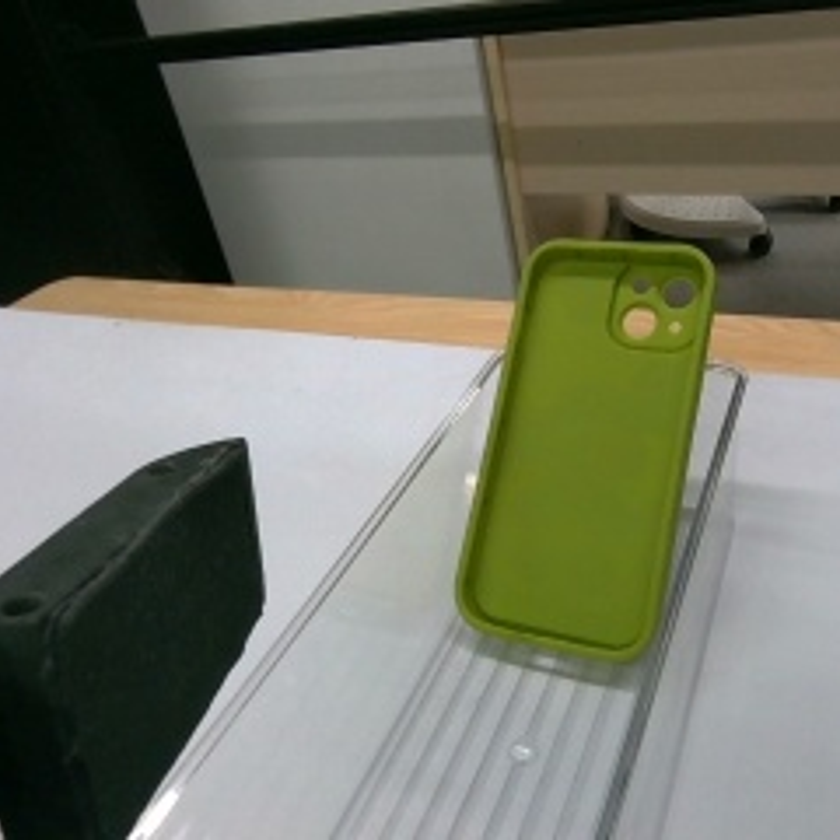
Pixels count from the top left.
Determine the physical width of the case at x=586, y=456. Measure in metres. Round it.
About 0.08 metres, judging by the image.

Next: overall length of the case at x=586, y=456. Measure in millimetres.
Around 154 millimetres long.

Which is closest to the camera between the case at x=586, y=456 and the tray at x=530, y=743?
The nearer one is the tray.

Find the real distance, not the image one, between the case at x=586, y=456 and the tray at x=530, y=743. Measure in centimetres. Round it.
My estimate is 10 centimetres.

